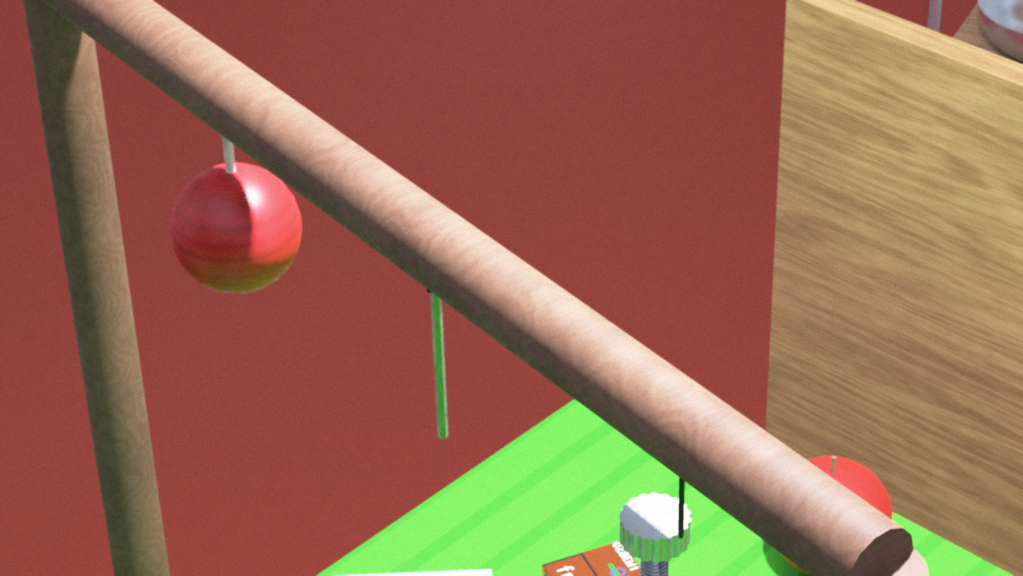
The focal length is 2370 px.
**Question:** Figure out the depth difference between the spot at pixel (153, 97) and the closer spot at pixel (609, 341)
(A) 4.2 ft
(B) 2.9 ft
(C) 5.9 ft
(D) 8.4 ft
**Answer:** (D)

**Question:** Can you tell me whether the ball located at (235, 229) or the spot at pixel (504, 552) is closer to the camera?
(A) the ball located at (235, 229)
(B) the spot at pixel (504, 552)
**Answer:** (A)

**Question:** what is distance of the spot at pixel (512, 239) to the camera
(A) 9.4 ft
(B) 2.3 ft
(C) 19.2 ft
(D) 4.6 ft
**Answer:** (A)

